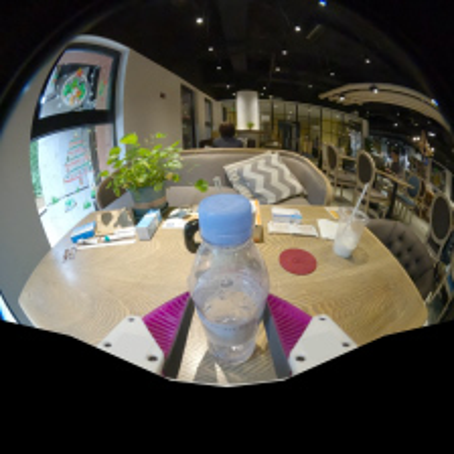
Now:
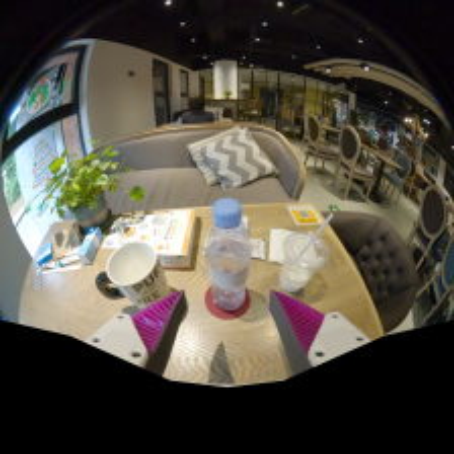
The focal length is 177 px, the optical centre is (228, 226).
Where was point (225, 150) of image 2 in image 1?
[260, 171]
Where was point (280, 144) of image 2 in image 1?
[307, 168]
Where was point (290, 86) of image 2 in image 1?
[307, 117]
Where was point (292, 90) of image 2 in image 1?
[309, 121]
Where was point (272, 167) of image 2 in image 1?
[301, 188]
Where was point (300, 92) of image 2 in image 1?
[317, 123]
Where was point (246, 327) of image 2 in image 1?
[318, 279]
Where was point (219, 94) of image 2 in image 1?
[242, 125]
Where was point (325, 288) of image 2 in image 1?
[367, 256]
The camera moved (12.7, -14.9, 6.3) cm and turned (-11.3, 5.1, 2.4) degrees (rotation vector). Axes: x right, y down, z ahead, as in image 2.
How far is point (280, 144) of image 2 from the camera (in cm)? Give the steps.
Match in image 1: (307, 168)
Lens distortion: too large to triangulate
Depth by eye ≈ 112.8 cm
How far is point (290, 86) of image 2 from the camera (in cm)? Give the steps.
Match in image 1: (307, 117)
Lens distortion: too large to triangulate
Depth by eye ≈ 399.9 cm
